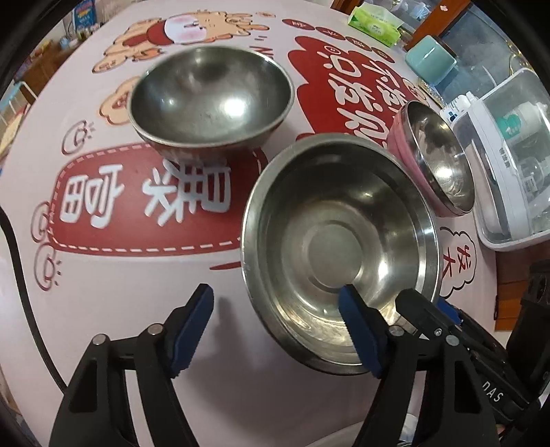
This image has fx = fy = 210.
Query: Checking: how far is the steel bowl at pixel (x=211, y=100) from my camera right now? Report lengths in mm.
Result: 131 mm
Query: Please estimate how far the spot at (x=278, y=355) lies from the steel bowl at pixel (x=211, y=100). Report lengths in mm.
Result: 195 mm
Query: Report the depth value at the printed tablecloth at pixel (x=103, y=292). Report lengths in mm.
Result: 115 mm
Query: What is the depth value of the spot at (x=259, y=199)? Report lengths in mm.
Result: 103 mm
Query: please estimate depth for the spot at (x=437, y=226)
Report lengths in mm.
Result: 132 mm
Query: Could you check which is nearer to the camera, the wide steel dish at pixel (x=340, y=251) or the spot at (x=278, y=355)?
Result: the spot at (x=278, y=355)
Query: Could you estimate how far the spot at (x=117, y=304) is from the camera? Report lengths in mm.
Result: 116 mm
